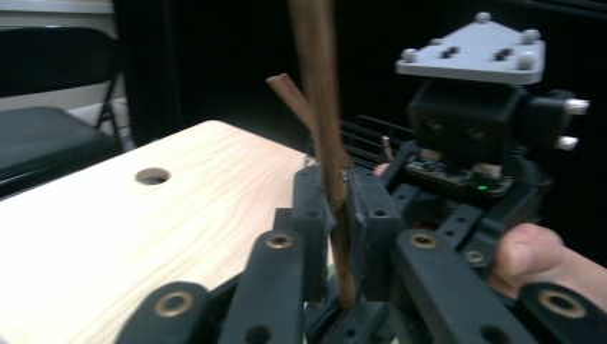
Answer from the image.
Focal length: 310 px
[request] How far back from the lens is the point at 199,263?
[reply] Approx. 36.5 centimetres.
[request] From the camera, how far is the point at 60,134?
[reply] Approx. 95.6 centimetres.
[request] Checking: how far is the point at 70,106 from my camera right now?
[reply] Approx. 147.3 centimetres.
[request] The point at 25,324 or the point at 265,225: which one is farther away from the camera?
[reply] The point at 265,225.
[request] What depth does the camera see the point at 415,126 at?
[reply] Approx. 15.3 centimetres.
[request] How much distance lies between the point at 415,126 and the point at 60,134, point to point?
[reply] Approx. 114.5 centimetres.
